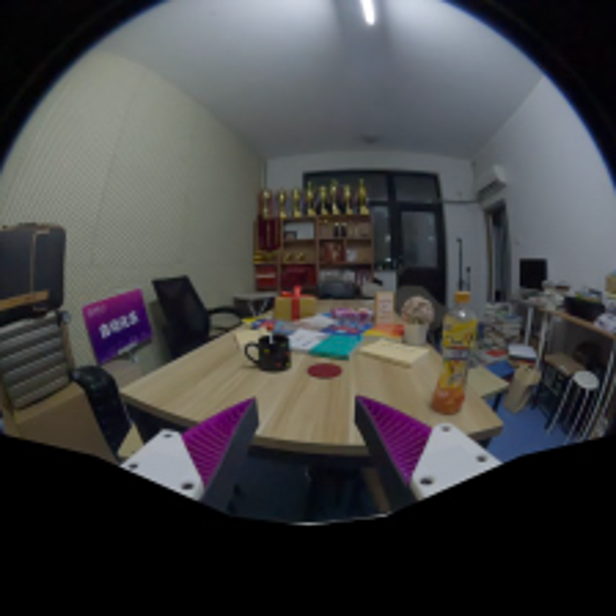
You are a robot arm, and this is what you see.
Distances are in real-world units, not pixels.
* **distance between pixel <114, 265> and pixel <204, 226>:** 128 centimetres.
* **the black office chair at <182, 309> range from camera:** 174 centimetres.
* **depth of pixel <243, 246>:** 334 centimetres.
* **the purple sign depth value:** 136 centimetres.
